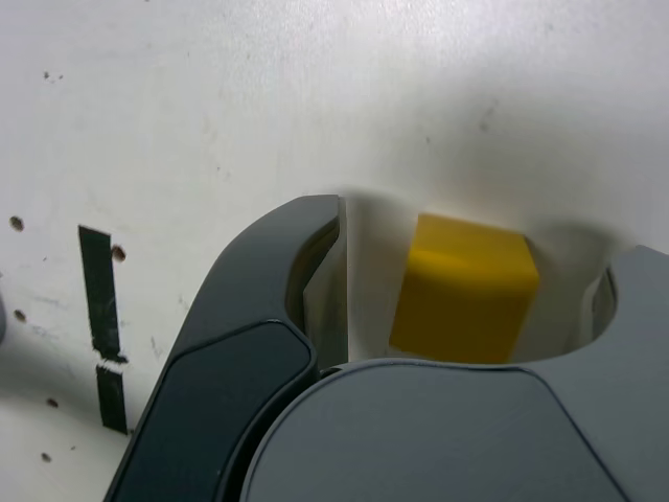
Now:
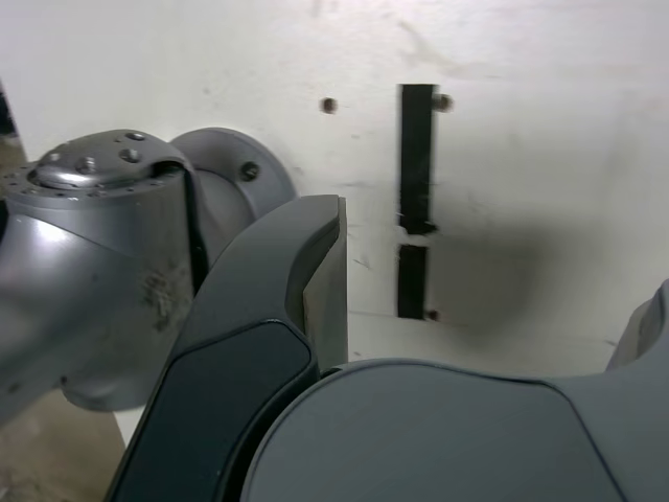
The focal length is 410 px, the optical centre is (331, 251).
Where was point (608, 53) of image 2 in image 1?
hidden
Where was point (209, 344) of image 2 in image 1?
on the gripper
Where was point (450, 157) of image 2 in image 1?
[130, 302]
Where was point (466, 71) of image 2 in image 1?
[134, 232]
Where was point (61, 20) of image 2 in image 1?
out of view
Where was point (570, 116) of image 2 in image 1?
hidden
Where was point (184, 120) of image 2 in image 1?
out of view
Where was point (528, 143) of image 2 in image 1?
hidden
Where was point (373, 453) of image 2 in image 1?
on the gripper
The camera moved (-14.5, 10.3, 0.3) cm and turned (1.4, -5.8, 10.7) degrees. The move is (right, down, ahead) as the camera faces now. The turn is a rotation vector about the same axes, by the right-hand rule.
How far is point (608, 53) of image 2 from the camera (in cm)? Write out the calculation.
In image 1: hidden, so can't triangulate
Depth: about 18.7 cm
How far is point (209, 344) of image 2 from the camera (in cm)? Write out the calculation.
In image 1: it moves with the camera, so can't triangulate
Depth: about 7.4 cm
